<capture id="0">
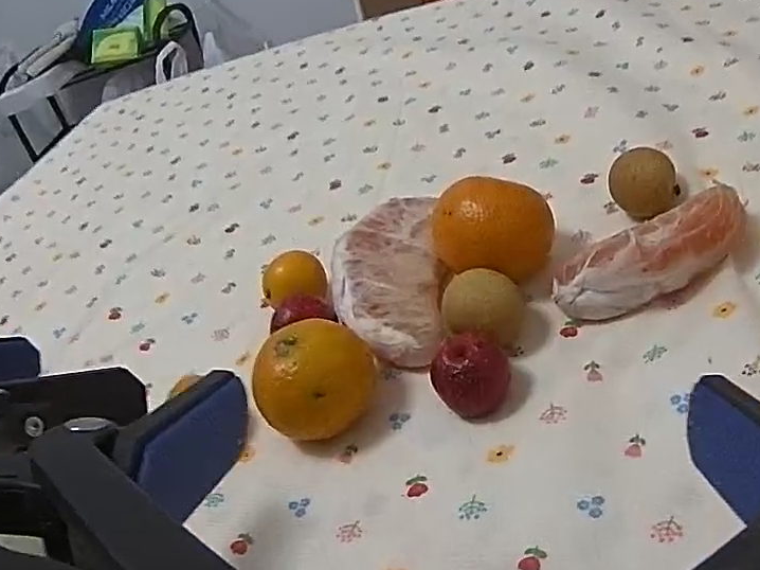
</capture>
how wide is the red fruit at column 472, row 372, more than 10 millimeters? yes
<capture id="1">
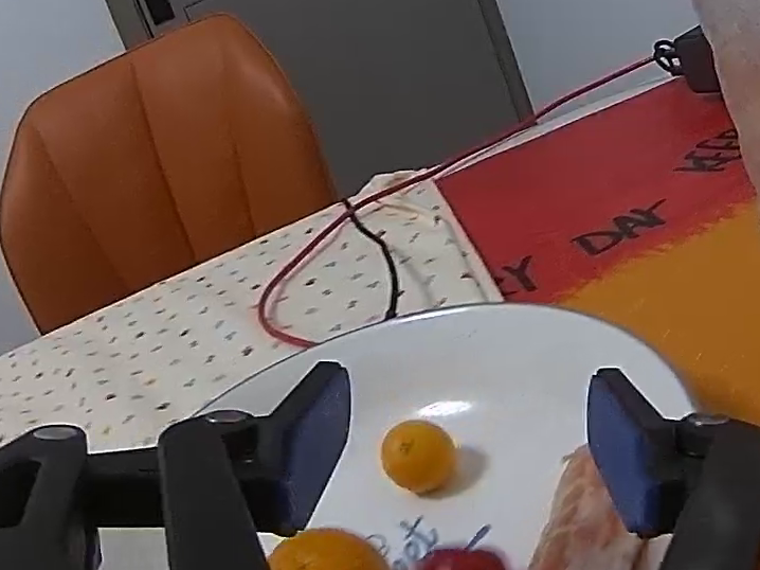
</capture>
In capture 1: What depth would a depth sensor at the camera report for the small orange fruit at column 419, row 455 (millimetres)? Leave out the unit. 255
